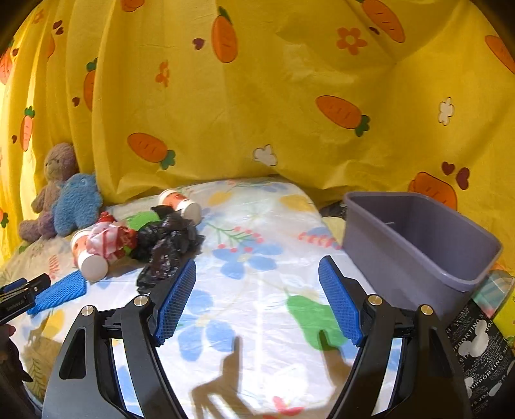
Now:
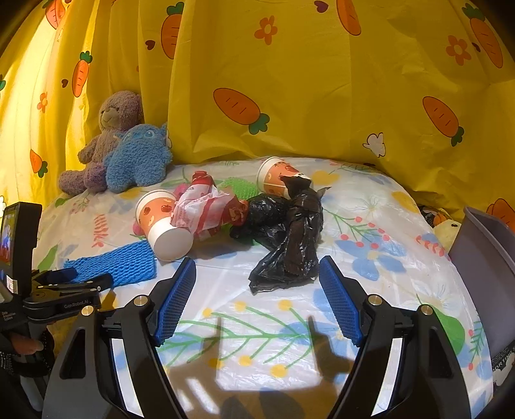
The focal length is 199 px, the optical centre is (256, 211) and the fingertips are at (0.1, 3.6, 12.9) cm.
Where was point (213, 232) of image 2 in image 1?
[119, 256]
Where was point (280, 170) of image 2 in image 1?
[169, 200]
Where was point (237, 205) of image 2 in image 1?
[123, 233]
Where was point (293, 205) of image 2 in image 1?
[160, 227]
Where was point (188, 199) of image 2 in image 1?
[93, 233]
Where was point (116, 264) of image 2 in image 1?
[61, 288]
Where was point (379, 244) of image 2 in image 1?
[253, 247]
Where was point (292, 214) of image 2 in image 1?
[159, 234]
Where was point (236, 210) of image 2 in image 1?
[124, 237]
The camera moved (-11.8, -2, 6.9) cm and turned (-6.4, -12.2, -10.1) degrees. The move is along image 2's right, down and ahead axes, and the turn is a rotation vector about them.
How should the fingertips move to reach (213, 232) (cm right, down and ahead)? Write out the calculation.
In image 1: (119, 256)
Lens distortion: too large to triangulate
Depth by eye ≈ 23.4 cm
Right of the camera = (x - centre x) × depth / focal length = (213 - 256) × 23.4 / 199 = -5.1 cm
Down from the camera = (y - centre y) × depth / focal length = (232 - 211) × 23.4 / 199 = 2.5 cm
From the fingertips = (right, down, depth) - fingertips = (-5.1, 2.5, 23.4) - (0.1, 3.6, 12.9) = (-5.2, -1.1, 10.5) cm
Between the fingers? no
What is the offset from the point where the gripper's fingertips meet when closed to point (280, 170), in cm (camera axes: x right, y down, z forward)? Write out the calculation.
In image 1: (169, 200)
Lens distortion: too large to triangulate
Depth by eye ≈ 32.1 cm
Right of the camera ≈ 4.0 cm
Down from the camera ≈ -6.7 cm
From the fingertips = (right, down, depth) - fingertips = (4.0, -6.7, 32.1) - (0.1, 3.6, 12.9) = (3.9, -10.3, 19.2) cm
Between the fingers? no
